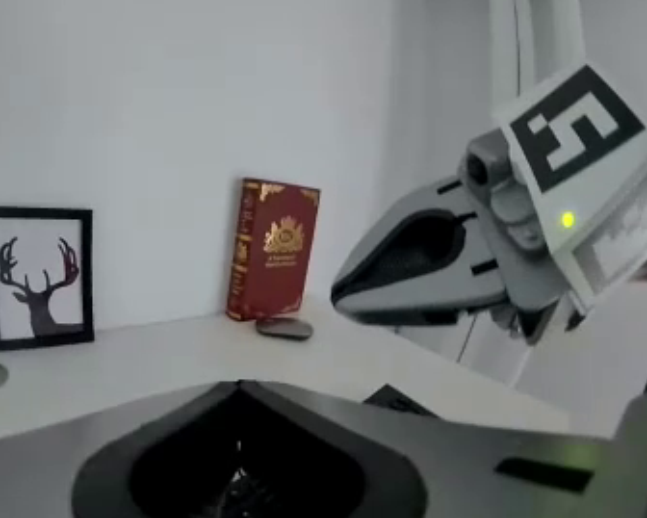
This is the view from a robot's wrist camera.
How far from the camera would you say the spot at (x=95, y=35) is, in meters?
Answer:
~0.245 m
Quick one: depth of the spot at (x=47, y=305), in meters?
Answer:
~0.281 m
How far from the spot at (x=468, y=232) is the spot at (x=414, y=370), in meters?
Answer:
~0.402 m
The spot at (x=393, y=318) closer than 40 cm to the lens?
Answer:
Yep
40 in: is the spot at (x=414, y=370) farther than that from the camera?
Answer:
Nope
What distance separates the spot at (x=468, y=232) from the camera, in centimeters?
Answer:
~17.3 cm
